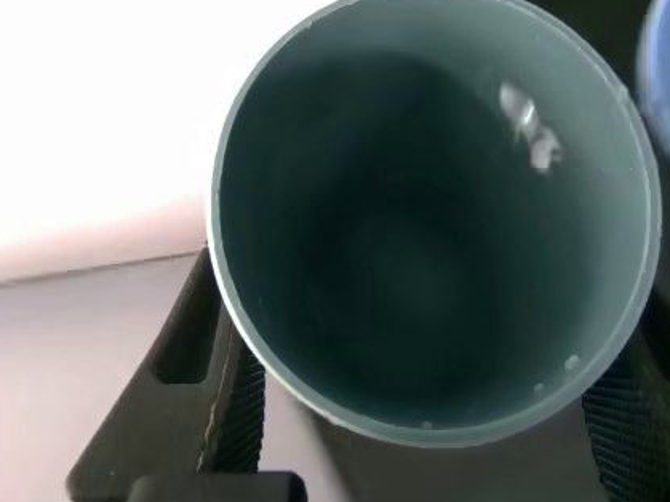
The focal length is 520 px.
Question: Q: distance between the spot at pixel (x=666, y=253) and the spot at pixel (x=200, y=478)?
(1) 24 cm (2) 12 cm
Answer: 1

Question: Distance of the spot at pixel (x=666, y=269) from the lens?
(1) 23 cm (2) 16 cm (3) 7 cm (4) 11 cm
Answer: 1

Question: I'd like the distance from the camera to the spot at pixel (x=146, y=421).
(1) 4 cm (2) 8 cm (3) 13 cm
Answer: 2

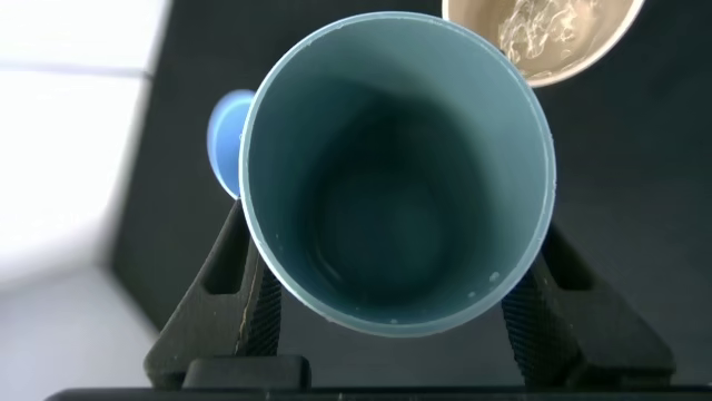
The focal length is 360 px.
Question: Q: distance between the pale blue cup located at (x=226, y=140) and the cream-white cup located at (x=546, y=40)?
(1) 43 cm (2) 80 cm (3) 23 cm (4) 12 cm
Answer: 3

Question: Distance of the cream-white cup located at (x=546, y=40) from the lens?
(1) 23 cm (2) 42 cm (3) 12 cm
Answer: 1

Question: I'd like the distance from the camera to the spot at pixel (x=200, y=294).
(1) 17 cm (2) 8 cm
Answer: 2

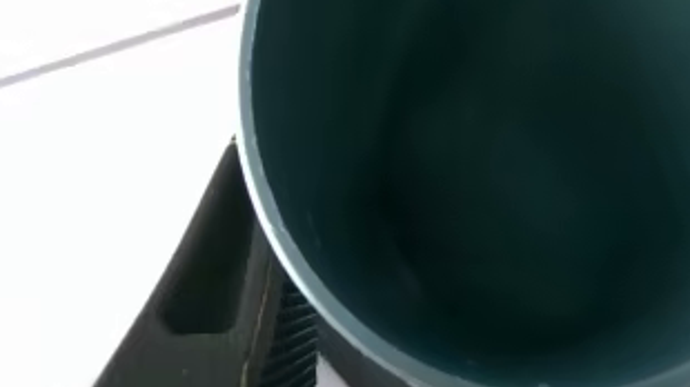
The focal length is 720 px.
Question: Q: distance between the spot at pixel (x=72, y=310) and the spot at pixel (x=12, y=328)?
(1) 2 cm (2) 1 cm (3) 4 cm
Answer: 3

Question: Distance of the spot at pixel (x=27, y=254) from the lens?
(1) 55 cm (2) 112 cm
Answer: 1

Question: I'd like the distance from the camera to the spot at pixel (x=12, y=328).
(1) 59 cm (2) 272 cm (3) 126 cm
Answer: 1

